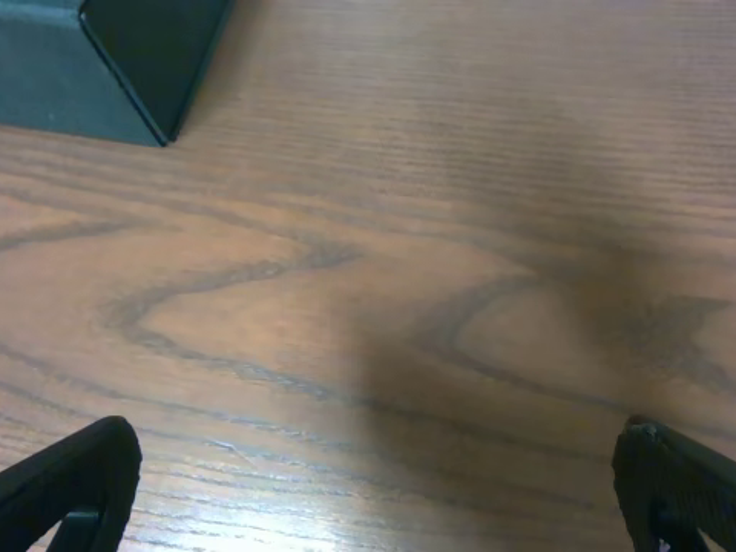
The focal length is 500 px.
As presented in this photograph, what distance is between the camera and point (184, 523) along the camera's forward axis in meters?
0.190

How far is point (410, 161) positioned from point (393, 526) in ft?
0.529

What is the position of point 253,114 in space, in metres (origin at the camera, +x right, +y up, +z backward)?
(-0.060, 0.085, -0.262)

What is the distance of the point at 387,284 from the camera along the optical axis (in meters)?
0.221

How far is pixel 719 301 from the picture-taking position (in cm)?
20.8

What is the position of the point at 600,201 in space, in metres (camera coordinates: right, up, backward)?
(0.108, 0.035, -0.230)

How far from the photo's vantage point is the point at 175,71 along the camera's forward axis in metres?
0.248

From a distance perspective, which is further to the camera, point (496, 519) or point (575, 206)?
point (575, 206)

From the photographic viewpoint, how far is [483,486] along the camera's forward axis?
7.42 inches

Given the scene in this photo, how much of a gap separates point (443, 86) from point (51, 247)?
0.695 ft

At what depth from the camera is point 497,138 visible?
24.6 centimetres

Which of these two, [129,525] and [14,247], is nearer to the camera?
[129,525]

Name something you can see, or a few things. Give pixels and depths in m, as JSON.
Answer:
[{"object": "container", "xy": [54, 62], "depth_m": 0.207}]

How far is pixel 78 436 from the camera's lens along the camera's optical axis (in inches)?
3.28

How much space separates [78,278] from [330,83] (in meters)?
0.159

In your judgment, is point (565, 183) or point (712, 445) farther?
point (565, 183)

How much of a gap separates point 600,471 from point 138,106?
250 millimetres

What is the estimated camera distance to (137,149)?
10.14 inches
